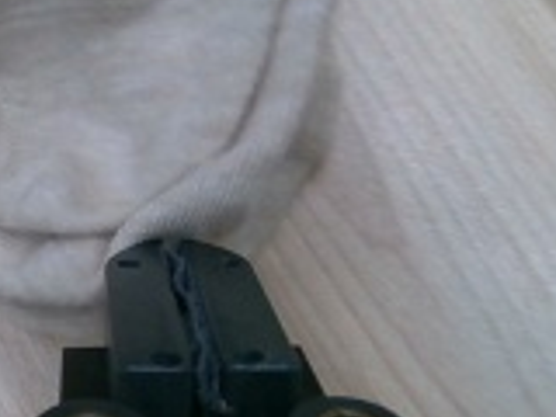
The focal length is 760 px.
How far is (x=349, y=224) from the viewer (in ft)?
0.428

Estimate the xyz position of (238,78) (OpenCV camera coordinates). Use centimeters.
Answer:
(-0.6, -1.8, 11.0)

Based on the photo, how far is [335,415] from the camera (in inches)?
2.52

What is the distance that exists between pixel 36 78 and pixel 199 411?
0.224 feet

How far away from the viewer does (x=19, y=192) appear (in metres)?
0.106

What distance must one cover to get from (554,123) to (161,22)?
6.8 cm

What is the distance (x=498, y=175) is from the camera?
13.6cm

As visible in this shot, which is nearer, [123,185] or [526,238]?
[123,185]

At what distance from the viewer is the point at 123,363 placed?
0.065 m

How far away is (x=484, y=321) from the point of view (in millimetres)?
128

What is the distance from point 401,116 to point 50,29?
6.1 centimetres

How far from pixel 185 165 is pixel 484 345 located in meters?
0.056

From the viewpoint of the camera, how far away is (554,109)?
14.0 centimetres

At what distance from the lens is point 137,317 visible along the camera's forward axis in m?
0.073

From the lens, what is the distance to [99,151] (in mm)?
108

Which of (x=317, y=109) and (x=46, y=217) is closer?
(x=46, y=217)

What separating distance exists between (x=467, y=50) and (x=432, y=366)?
55 millimetres

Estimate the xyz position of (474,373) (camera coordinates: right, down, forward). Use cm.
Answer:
(2.9, 2.6, 12.5)

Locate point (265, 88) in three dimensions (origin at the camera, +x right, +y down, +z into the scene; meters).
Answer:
(-0.002, -0.017, 0.110)
